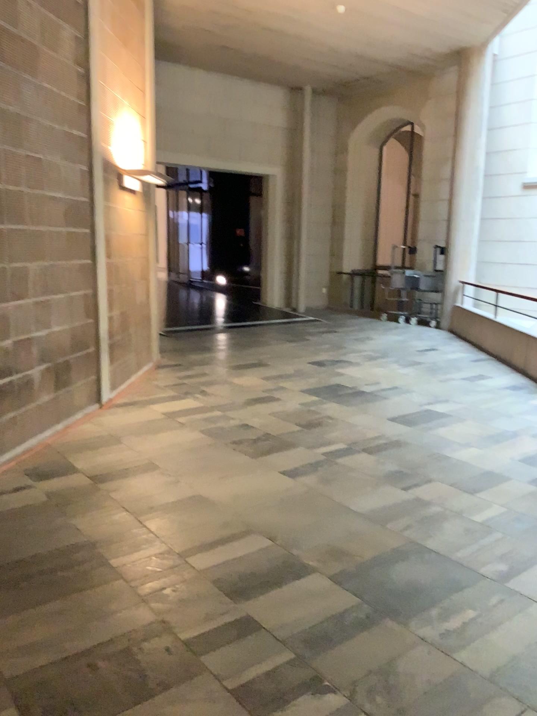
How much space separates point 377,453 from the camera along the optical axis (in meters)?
4.35

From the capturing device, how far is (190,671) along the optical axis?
2.12 meters

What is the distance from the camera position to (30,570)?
2.74 meters

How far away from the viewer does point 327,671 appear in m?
2.12

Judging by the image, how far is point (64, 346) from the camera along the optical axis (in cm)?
476

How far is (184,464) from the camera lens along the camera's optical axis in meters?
4.09

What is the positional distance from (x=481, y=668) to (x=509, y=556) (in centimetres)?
88

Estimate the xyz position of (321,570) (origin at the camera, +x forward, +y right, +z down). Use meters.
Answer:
(2.79, 0.24, 1.00)

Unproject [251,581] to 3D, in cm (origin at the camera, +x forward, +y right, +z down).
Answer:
(268, -8, 101)

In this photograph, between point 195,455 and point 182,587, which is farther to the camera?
point 195,455

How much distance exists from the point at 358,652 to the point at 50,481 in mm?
2300

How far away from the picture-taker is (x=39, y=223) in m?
4.27

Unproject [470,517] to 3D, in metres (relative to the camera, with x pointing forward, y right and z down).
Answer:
(3.34, 1.12, 0.90)

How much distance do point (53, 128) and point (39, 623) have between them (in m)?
3.48

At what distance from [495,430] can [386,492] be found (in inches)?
65.1

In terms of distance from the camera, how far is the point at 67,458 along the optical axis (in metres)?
4.11

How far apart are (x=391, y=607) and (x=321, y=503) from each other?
40.9 inches

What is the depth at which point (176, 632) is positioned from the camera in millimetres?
2332

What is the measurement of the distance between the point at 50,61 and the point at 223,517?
11.3ft
